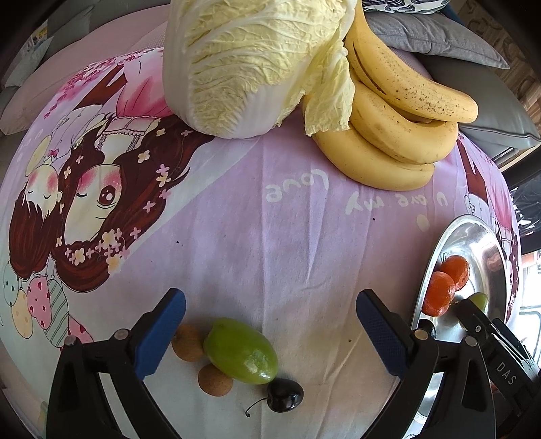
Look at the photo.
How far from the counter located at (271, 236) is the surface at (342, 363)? 113 mm.
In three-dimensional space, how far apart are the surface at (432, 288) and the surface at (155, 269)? 216 mm.
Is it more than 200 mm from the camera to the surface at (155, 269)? Nope.
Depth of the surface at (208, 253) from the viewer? 140 mm.
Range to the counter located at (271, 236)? 146 mm.
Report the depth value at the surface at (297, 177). 158 mm.
